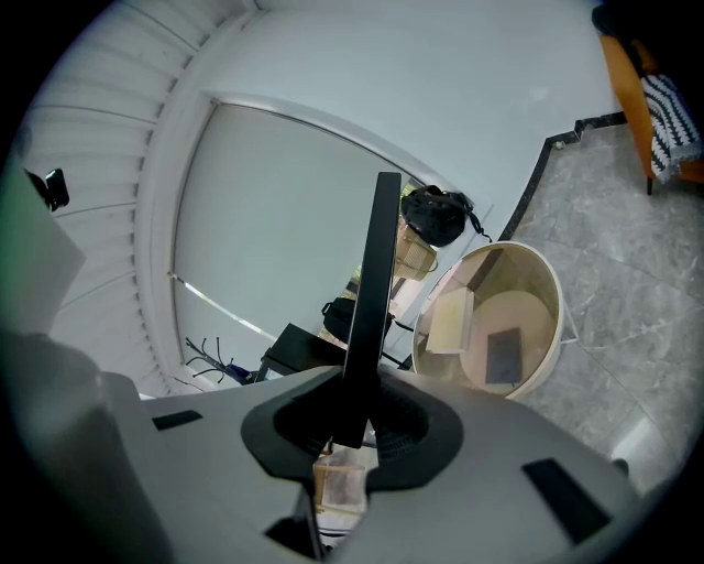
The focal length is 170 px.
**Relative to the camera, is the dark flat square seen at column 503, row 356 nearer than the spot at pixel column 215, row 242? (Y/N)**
Y.

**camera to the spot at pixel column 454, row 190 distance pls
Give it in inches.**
34.0 in.

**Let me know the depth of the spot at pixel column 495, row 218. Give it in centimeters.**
87.6 cm.

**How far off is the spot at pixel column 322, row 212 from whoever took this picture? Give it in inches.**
44.6 in.

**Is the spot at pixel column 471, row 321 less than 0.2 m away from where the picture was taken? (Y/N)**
N.

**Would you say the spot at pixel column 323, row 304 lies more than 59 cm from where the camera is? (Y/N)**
Y.

